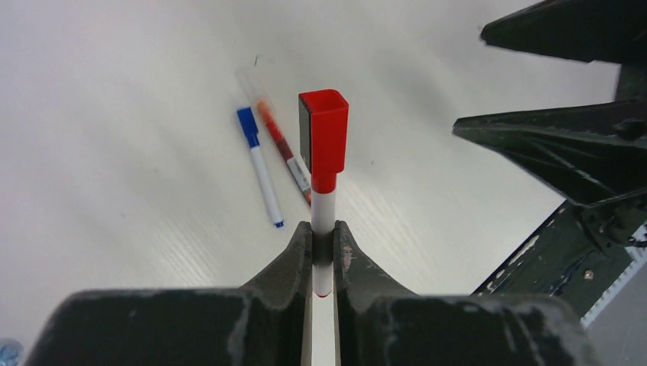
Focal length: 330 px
* **pixel (510, 87)/pixel (24, 193) farther from lens:** pixel (510, 87)
* **pixel (567, 71)/pixel (80, 59) farther from lens:** pixel (567, 71)
* **pixel (571, 186)/pixel (98, 283) farther from lens:** pixel (98, 283)
* **camera-to-pixel (339, 103) distance:** 94 millimeters
* **measured distance pixel (339, 103) to pixel (567, 71):** 384 millimeters
